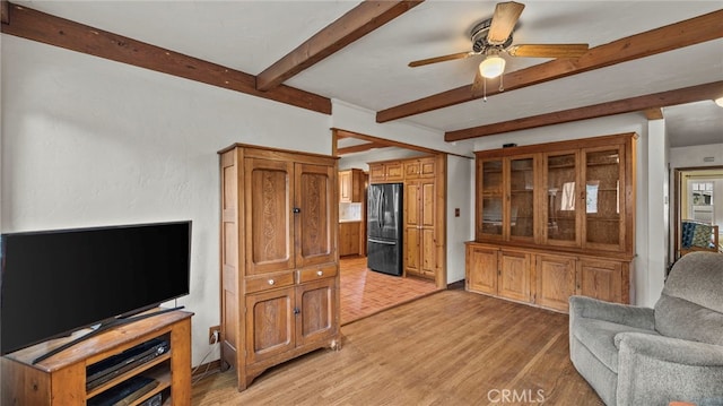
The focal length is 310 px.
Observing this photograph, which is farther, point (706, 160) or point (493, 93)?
point (706, 160)

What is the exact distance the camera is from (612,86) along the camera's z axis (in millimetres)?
2834

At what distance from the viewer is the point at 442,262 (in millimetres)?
4750

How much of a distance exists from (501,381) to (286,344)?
5.51 ft

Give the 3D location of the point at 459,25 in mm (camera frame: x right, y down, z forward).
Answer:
(594, -1078, 1864)

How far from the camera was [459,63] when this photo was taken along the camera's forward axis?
2.42 meters

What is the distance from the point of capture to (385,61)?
7.68 feet

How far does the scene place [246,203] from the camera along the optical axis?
2236 millimetres

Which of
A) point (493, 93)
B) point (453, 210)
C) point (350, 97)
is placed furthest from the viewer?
point (453, 210)

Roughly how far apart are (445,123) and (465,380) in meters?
3.05

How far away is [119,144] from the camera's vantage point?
2.04 meters

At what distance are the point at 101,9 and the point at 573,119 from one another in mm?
4273

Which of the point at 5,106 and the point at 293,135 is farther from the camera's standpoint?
the point at 293,135

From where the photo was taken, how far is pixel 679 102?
287 centimetres

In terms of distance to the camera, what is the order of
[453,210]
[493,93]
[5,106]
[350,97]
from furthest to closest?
1. [453,210]
2. [350,97]
3. [493,93]
4. [5,106]

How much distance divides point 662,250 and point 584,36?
281 cm

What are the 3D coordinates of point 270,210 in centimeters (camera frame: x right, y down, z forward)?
(-71, 6, 240)

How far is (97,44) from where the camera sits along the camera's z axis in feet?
6.43

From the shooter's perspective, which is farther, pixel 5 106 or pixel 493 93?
pixel 493 93

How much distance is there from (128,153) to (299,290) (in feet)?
5.16

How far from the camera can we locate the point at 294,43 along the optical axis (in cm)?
211

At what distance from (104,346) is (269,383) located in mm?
1172

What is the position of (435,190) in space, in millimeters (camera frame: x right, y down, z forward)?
(1202, -202, 4980)
